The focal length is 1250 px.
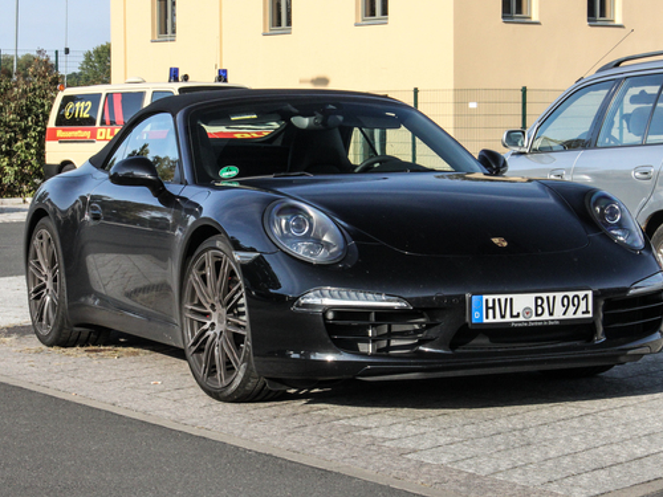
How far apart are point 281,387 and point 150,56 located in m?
28.5

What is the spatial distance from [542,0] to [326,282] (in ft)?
77.3

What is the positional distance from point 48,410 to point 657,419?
8.51 feet

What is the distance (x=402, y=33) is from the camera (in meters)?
27.3

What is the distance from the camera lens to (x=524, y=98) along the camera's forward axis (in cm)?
2531

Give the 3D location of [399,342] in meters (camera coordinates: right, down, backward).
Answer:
(0.27, 0.37, -4.98)

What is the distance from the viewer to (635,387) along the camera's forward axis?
5837mm

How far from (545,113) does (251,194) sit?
3.89 m

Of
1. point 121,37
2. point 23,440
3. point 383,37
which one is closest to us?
point 23,440

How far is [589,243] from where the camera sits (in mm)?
5381

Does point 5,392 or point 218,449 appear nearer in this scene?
point 218,449

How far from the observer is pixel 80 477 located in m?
4.31

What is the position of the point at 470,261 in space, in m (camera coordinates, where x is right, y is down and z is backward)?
(0.56, 0.05, -5.08)

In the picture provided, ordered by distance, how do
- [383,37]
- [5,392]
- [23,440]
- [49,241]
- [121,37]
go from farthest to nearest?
[121,37] > [383,37] > [49,241] > [5,392] > [23,440]

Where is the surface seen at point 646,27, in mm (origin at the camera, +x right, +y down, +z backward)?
(7233, -5086, -28702)

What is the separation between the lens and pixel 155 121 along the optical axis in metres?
6.61

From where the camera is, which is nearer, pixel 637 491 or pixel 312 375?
pixel 637 491

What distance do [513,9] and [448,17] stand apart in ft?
5.80

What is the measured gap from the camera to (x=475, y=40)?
26732 millimetres

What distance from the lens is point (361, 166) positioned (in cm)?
623

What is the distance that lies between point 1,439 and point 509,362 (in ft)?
6.69

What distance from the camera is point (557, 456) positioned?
14.8 ft

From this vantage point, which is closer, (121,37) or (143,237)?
(143,237)
